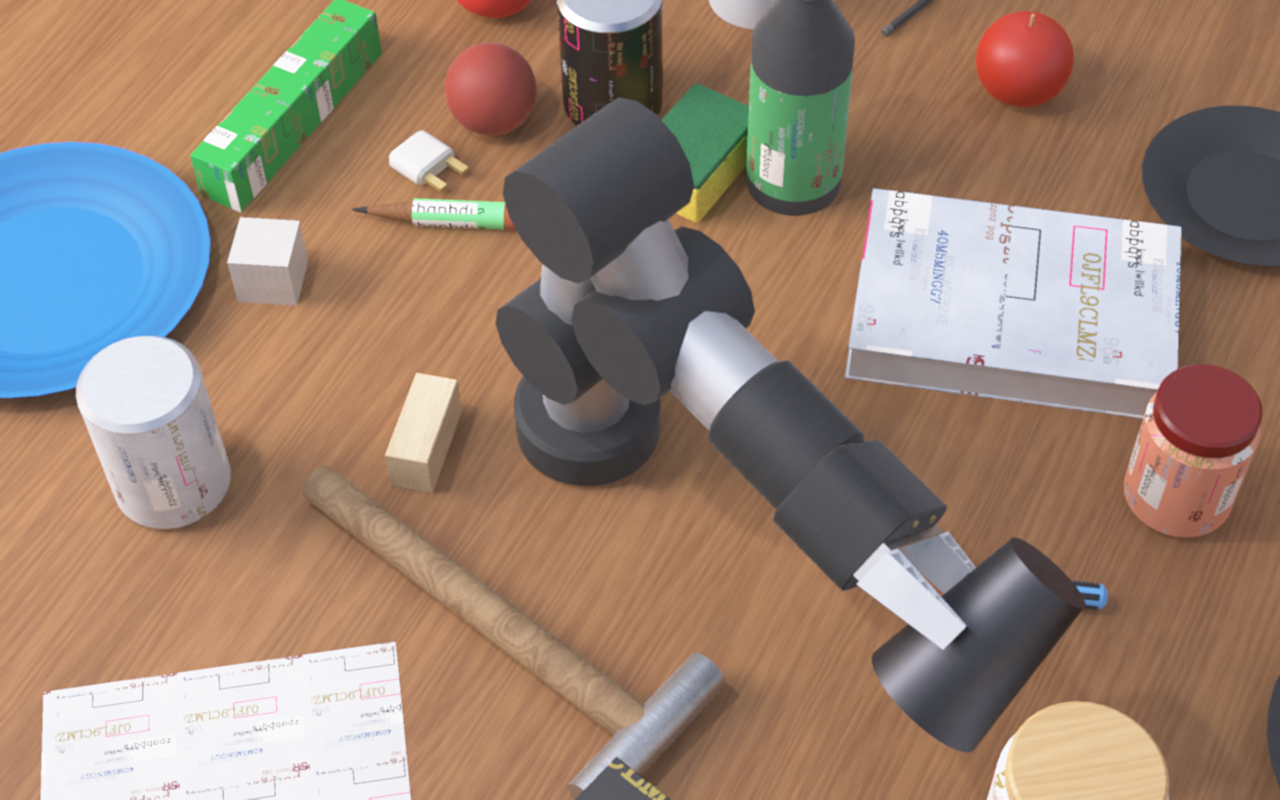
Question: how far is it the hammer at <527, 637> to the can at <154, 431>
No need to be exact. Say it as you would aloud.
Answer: Twenty-five centimetres.

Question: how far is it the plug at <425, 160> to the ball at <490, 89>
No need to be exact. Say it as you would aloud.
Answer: Seven centimetres.

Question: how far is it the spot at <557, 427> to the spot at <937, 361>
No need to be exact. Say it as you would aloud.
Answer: Twenty-five centimetres.

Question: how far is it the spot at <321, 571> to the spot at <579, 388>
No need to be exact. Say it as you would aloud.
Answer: Twenty-one centimetres.

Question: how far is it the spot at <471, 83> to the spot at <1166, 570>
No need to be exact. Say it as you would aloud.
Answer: Fifty-eight centimetres.

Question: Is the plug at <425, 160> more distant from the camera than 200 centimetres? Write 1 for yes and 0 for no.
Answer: 0

